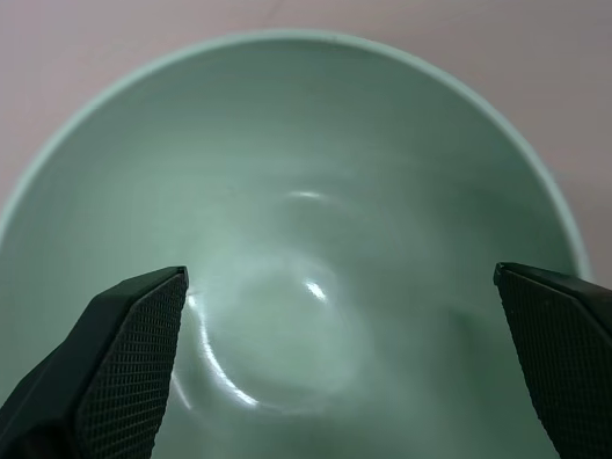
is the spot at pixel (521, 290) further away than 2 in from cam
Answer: yes
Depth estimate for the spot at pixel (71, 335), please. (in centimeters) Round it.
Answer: 7 cm
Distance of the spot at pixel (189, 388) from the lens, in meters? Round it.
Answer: 0.15 m
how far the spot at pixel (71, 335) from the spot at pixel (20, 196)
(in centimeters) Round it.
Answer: 6 cm
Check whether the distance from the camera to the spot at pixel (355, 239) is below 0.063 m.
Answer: no
